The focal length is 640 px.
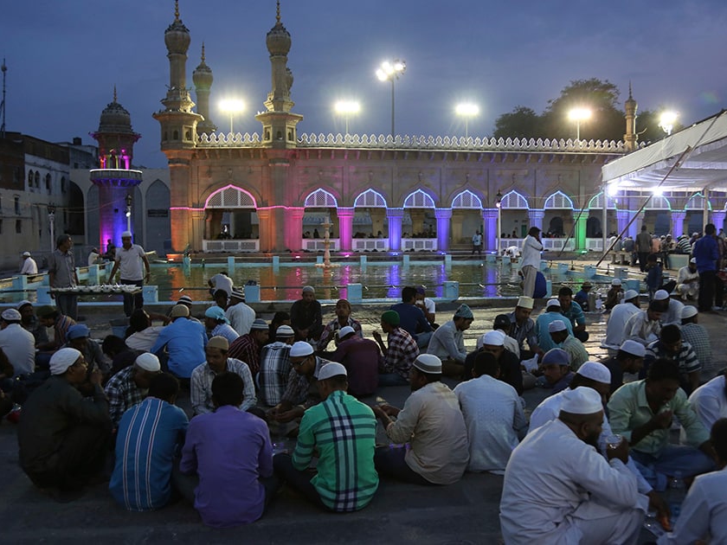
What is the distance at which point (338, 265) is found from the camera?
2640cm

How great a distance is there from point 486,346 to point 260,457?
2.22m

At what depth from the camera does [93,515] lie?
396 centimetres

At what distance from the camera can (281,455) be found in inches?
164

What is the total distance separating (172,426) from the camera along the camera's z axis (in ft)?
12.9

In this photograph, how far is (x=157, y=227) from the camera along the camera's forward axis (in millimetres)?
37484

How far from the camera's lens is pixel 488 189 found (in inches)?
1262

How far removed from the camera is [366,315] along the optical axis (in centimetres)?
1230

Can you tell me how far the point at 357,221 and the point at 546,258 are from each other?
21.8m

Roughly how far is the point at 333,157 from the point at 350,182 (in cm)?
150

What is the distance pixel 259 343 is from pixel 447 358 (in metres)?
2.07

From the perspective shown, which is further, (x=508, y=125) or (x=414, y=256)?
(x=508, y=125)

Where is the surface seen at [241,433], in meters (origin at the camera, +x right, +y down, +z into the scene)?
(-0.70, 0.92, 3.67)

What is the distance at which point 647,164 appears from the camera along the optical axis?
14.6m

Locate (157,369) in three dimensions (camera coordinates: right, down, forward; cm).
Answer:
(-144, 68, 450)

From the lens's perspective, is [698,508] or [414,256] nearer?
[698,508]

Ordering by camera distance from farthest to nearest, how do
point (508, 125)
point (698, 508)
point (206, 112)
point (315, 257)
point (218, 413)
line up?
1. point (508, 125)
2. point (206, 112)
3. point (315, 257)
4. point (218, 413)
5. point (698, 508)

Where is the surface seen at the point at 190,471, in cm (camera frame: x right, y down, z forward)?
(-103, 119, 386)

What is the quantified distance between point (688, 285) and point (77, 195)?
125 ft

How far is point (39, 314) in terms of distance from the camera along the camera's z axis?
7.19 meters

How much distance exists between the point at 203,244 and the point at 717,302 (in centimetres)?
2316

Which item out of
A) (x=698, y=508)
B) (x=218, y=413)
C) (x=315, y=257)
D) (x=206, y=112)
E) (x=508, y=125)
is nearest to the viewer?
(x=698, y=508)
